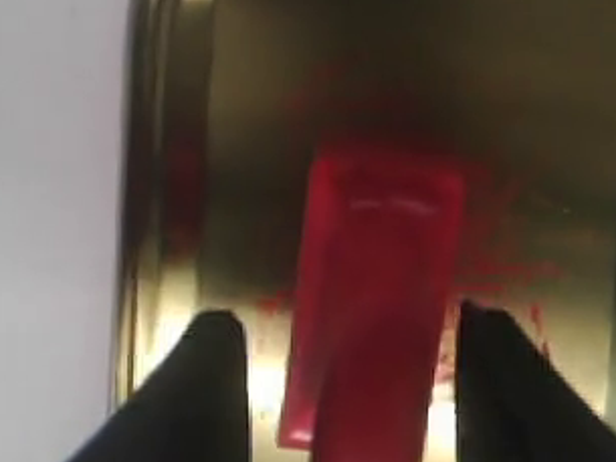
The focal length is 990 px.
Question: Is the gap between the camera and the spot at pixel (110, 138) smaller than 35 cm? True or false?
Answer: True.

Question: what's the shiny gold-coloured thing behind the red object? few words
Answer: A metal tin or tray

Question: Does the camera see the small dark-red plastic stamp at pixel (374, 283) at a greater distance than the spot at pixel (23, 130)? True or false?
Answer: False.

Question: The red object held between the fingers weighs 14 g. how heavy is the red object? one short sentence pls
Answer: The red object weighs 14 g.

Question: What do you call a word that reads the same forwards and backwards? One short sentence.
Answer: It's called a palindrome.

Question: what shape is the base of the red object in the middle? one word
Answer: Rectangle

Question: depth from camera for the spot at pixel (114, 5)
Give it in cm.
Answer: 15.7

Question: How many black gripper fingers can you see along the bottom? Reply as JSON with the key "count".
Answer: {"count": 2}

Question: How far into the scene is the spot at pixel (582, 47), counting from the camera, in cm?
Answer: 15.1

